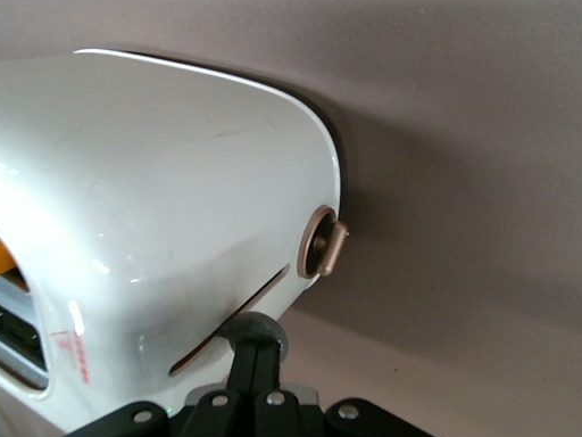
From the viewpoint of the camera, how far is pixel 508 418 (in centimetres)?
26.6

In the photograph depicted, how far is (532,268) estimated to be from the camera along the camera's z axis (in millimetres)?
225

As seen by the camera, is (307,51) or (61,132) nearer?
(61,132)

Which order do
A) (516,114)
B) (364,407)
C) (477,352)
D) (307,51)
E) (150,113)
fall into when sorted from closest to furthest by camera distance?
1. (364,407)
2. (150,113)
3. (516,114)
4. (307,51)
5. (477,352)

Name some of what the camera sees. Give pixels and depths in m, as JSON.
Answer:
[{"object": "toaster button", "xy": [252, 330], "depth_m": 0.157}, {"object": "round tan dial", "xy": [323, 242], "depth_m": 0.228}]

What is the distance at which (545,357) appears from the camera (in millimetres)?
240

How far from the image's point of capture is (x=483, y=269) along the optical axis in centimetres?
23.7

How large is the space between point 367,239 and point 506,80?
0.11 m

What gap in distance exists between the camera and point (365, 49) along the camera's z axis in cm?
22.3

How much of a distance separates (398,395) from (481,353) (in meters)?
0.07

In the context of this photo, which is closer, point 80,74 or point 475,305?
point 80,74

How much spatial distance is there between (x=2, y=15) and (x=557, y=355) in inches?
18.22

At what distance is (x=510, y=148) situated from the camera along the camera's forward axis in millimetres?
208

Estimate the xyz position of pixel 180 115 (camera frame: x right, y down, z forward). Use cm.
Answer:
(-4.7, -4.4, 18.5)

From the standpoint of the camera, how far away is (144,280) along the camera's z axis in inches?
5.29

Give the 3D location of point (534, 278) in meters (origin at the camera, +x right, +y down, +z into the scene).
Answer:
(0.126, 0.031, 0.226)

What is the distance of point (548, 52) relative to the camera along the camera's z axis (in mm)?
186

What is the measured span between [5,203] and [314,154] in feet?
0.44
